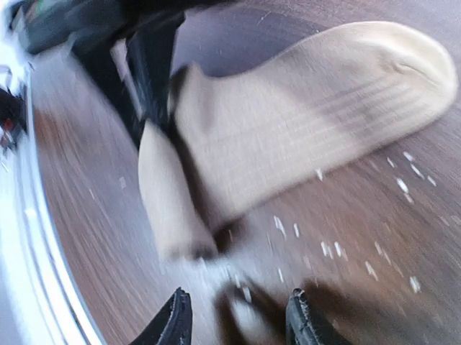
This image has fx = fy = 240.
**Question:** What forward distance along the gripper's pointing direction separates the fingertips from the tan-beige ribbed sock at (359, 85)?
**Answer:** 64 millimeters from the fingertips.

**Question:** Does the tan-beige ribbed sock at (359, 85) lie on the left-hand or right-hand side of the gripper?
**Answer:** I'd say right.

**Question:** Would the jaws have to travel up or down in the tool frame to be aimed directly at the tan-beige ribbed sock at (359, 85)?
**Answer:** It's up in the gripper's frame.

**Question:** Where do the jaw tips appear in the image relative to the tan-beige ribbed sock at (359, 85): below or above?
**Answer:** In the image, the jaw tips are below the tan-beige ribbed sock at (359, 85).

